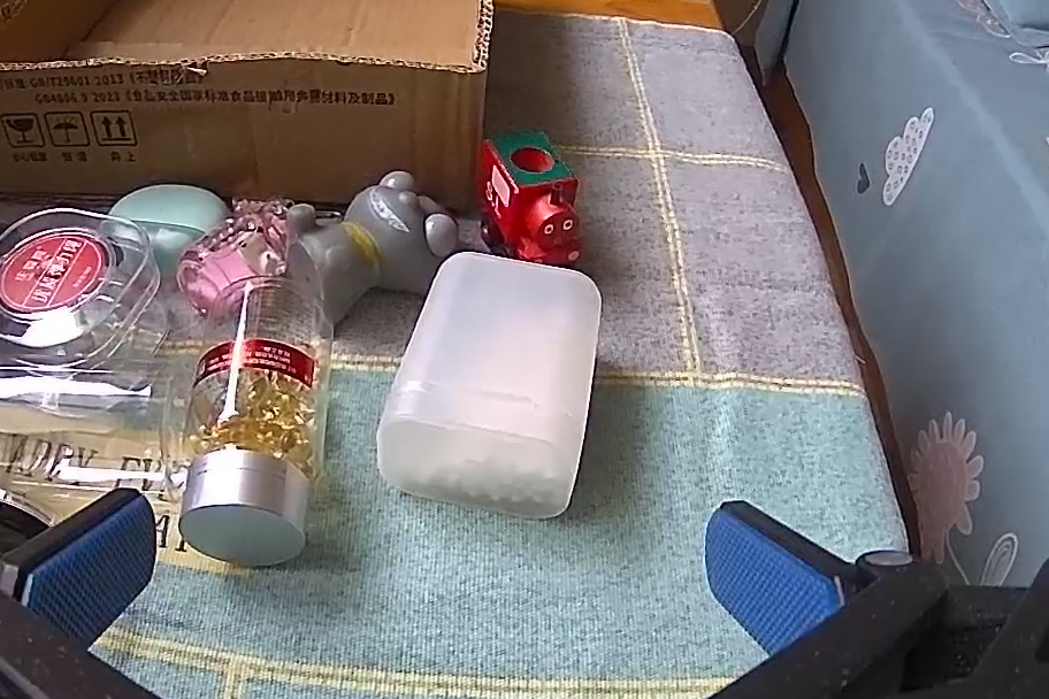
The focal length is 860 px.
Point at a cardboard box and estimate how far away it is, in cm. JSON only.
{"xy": [261, 74], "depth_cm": 34.5}
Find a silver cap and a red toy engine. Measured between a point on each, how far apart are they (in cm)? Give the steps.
Silver cap: pixel (247, 499), depth ≈ 24.2 cm
Red toy engine: pixel (529, 187), depth ≈ 33.6 cm
Gap in the image plane ≈ 13.8 cm
Depth gap = 33.6 − 24.2 = 9.4 cm
Distance = √(gap in the image plane² + depth gap²) = √(13.8² + 9.4²) = 16.7 cm
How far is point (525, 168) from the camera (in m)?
0.360
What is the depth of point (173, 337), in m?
0.340
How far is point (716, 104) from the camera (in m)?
0.481
